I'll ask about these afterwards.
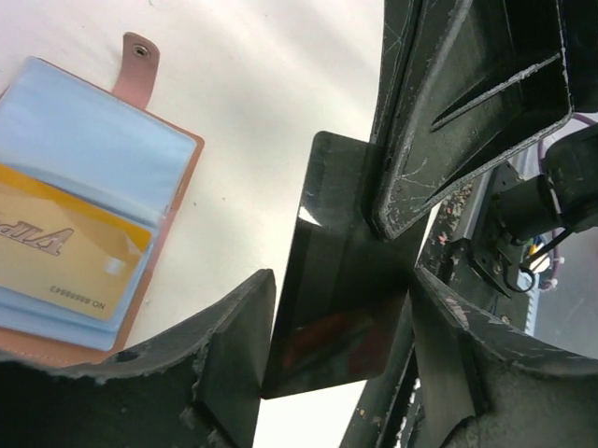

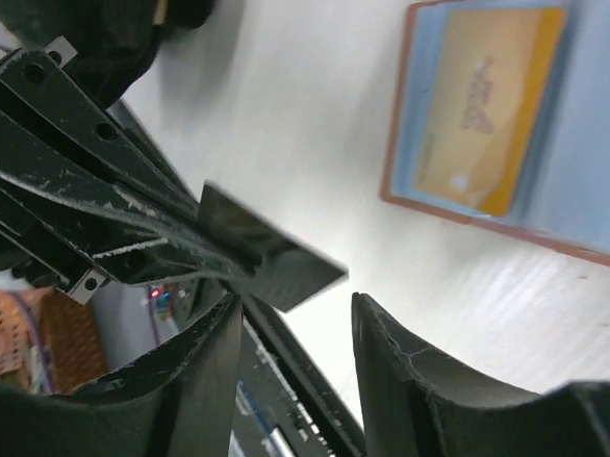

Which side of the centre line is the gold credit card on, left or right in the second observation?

Right.

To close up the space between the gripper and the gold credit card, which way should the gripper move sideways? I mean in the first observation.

Left.

